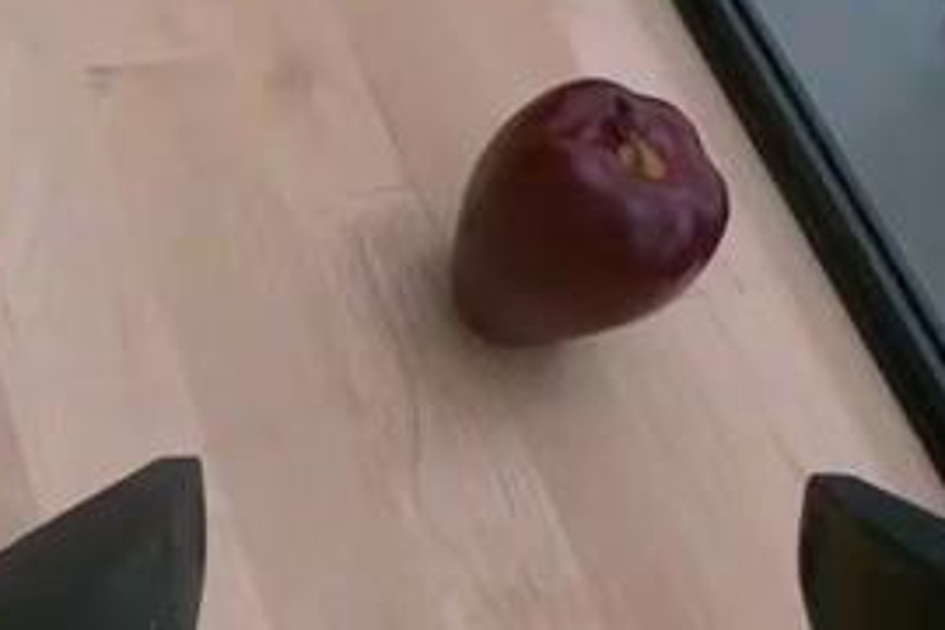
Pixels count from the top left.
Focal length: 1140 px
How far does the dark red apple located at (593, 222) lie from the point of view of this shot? 29.9 cm
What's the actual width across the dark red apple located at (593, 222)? 8.2 cm
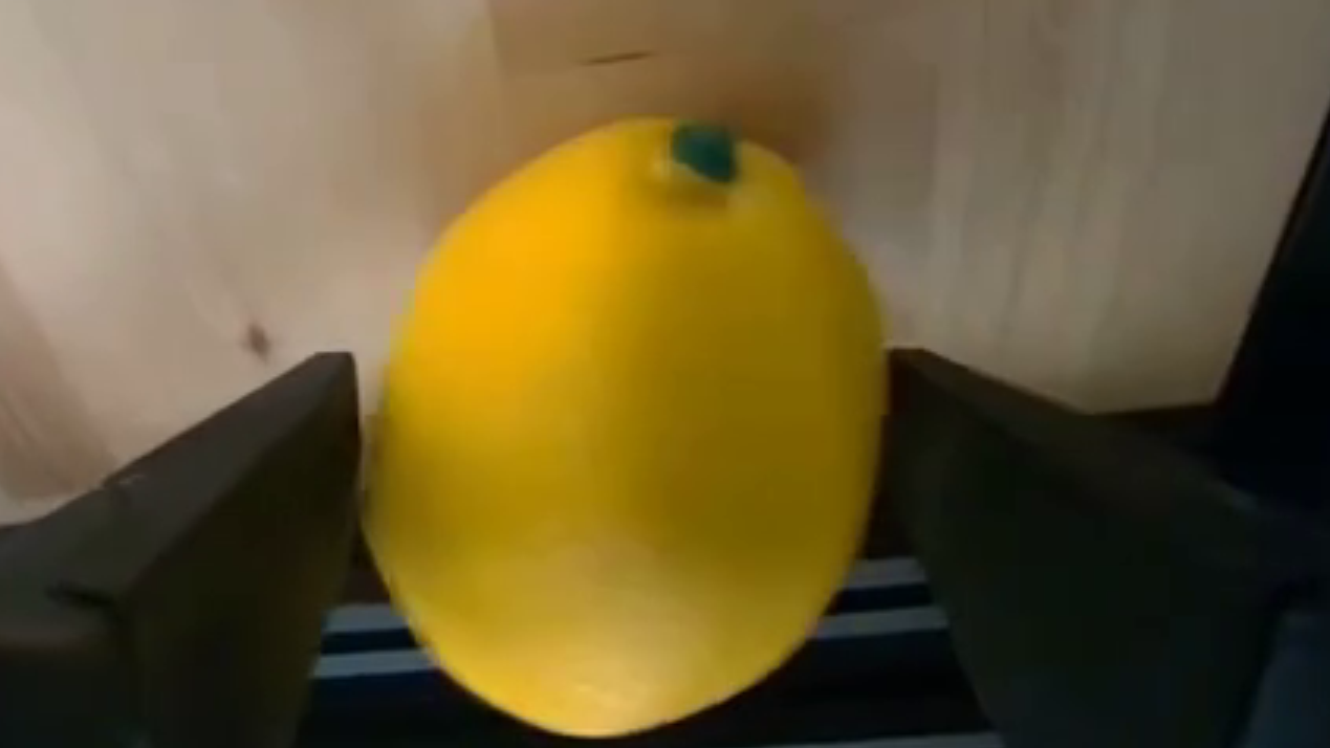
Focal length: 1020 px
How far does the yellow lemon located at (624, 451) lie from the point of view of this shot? 8.7 cm
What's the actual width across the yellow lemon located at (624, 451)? 4.8 cm
